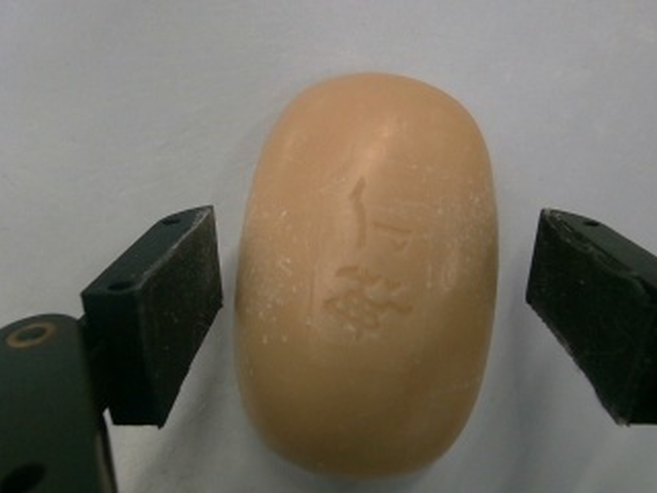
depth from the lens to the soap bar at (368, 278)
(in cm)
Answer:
8.1 cm
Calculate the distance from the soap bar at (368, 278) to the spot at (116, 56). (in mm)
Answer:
98 mm
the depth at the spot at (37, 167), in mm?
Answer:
122 mm
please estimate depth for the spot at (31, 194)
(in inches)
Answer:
4.8 in
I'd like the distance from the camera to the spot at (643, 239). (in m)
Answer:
0.123 m
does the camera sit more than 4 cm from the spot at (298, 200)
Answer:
yes
